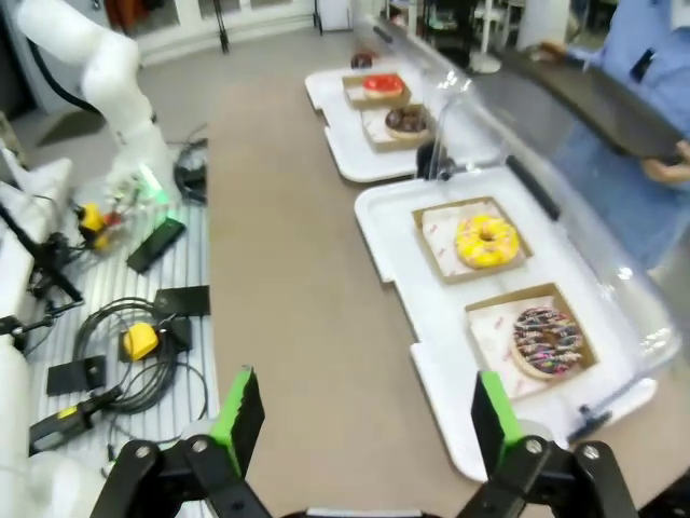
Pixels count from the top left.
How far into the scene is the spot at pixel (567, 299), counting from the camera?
About 0.481 m
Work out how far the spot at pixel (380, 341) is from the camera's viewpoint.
About 0.479 m
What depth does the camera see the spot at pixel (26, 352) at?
About 0.624 m
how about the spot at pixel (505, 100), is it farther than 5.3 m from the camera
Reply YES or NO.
NO
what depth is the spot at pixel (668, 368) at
About 0.402 m
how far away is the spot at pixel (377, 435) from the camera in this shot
About 0.406 m
